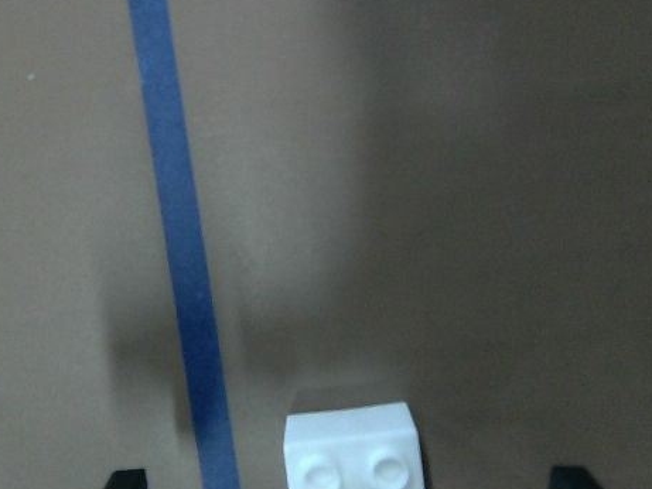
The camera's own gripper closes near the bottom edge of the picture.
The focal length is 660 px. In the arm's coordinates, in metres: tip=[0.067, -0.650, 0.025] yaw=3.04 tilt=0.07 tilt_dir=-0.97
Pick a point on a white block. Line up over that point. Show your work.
White block: pixel (351, 461)
Spot straight below the gripper: (351, 470)
Offset right in the picture ≈ 0.000 m
Offset up in the picture ≈ 0.002 m
Picture right, in the arm's axes = (cos(yaw), sin(yaw)) = (cos(3.04), sin(3.04)) = (-0.995, 0.101)
Picture up, in the arm's axes = (-sin(yaw), cos(yaw)) = (-0.101, -0.995)
Move = offset right × picture right + offset up × picture up = 0.000 × (-0.995, 0.101) + 0.002 × (-0.101, -0.995) = (0.000, -0.002) m
New position = tip + move = (0.067, -0.650) + (0.000, -0.002) = (0.067, -0.652) m
Distance to move = √(0.000² + (-0.002)²) = 0.002 m
Already lined up (within 0.02 m)? 0.002 < 0.02, so yes
